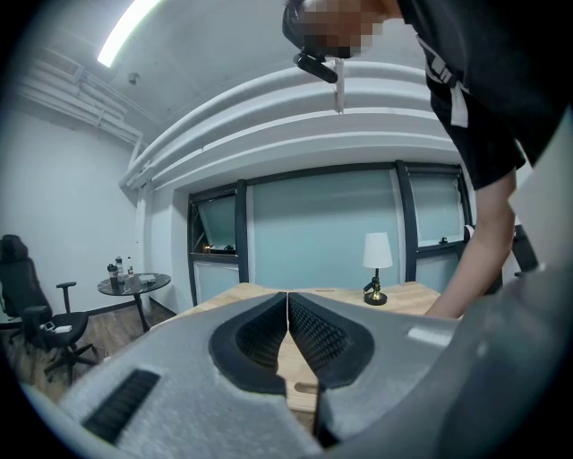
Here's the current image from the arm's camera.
Operator: Need depth of pixel (271, 115) from the camera.
Robot: 81.8 cm
Operator: camera to pixel (197, 169) distance pls
Robot: 136.8 cm
Operator: Measure the straight-line distance from pixel (350, 259) to pixel (250, 136).
Robot: 147.2 cm
